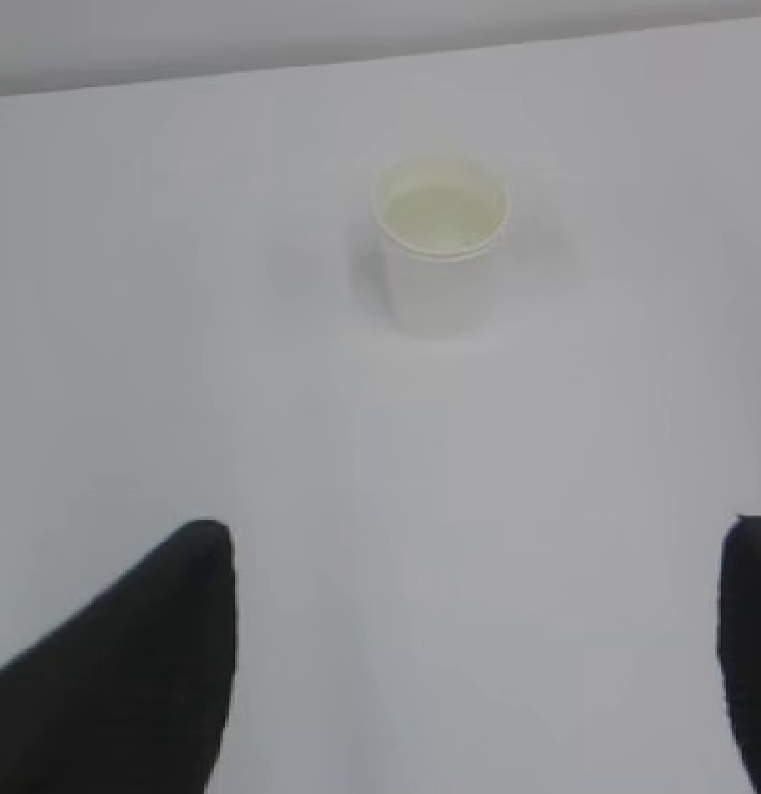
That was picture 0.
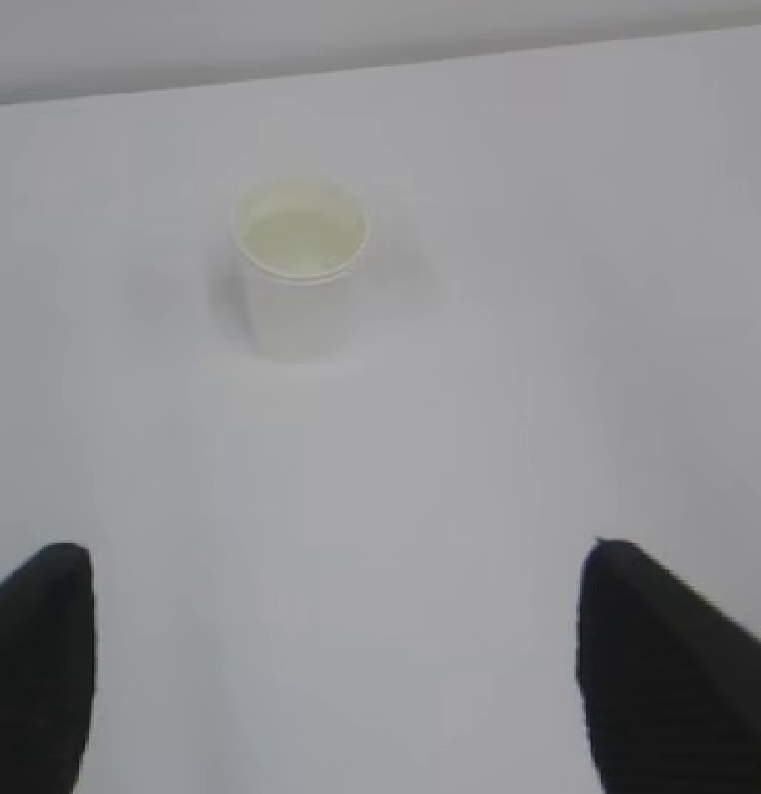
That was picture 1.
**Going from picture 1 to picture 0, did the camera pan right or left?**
Left

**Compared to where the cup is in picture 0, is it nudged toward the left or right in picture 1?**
Left

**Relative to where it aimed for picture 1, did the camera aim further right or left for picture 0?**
Left

